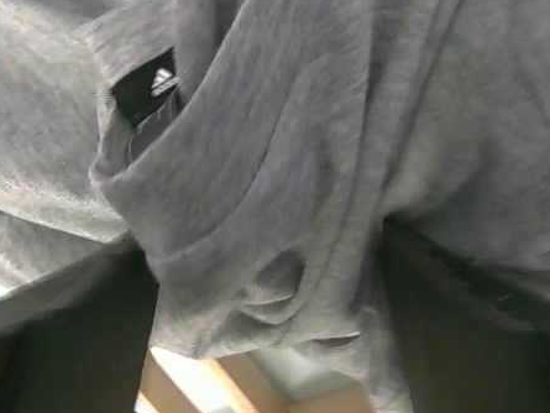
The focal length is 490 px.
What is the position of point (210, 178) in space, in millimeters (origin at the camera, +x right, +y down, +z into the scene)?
(-13, -6, 95)

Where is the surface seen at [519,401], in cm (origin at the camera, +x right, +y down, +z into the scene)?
(3.4, 2.7, 6.9)

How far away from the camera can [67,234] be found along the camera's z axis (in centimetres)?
15.0

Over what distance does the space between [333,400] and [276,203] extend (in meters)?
0.130

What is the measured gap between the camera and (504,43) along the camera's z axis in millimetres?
93

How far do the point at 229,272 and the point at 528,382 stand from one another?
5.7 centimetres

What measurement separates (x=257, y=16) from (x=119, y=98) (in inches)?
1.56

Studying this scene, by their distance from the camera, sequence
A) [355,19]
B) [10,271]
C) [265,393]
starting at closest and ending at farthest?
[355,19]
[10,271]
[265,393]

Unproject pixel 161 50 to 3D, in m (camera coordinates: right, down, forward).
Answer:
(-0.025, -0.034, 0.102)

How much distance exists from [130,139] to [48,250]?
6.8 centimetres

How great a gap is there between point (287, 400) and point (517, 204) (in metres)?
0.150

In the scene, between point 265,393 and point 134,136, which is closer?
point 134,136

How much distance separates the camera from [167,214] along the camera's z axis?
9.6 centimetres

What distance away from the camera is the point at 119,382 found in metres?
0.113

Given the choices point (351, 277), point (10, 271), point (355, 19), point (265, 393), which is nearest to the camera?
point (355, 19)

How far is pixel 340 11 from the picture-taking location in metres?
0.091

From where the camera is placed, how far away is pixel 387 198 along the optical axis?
0.113m

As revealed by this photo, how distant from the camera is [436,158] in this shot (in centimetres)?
10.6

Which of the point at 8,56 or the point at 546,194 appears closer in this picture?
the point at 546,194

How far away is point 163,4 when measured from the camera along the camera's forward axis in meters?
0.101

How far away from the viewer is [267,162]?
0.313 ft

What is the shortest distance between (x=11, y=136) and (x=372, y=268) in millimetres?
106

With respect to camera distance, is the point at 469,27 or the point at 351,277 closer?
the point at 469,27
